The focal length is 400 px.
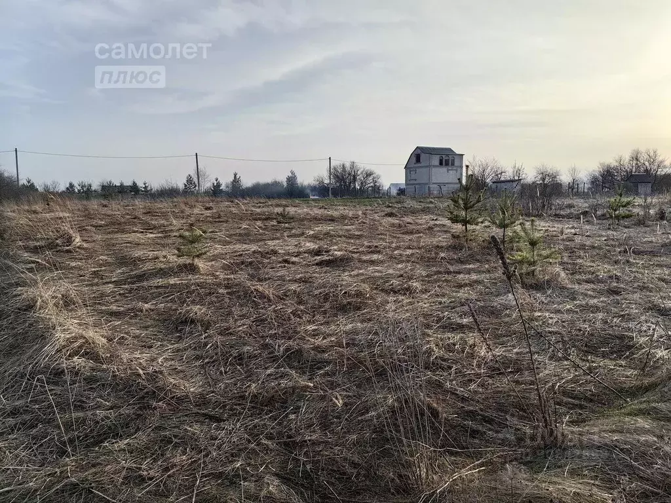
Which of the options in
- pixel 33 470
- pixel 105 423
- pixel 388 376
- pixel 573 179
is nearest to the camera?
pixel 33 470

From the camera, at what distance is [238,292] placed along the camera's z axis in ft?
14.8

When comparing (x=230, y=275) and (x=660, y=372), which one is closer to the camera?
(x=660, y=372)

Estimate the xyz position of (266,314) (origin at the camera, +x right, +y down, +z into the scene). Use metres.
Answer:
(-0.68, 0.61, 3.89)

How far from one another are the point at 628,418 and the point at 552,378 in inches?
21.5

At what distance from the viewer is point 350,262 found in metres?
6.14

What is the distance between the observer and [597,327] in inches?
142

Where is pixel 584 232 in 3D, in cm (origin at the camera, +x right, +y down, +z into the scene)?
(614, -48, 980)

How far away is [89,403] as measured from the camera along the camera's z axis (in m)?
2.43

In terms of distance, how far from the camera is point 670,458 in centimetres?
180

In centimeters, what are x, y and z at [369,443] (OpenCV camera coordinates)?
(18, 100, 207)

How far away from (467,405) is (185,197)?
14.6 m

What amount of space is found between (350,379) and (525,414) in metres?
1.08

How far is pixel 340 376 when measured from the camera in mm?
2758

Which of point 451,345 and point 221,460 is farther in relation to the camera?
point 451,345

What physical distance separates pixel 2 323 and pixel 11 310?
225 millimetres

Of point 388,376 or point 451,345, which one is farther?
point 451,345

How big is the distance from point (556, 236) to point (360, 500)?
8.83 metres

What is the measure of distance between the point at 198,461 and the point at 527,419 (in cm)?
178

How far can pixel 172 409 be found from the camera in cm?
239

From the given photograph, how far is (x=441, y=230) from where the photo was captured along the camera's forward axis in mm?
9922

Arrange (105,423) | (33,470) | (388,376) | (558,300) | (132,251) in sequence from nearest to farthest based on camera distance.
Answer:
(33,470), (105,423), (388,376), (558,300), (132,251)

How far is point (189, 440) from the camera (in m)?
2.09
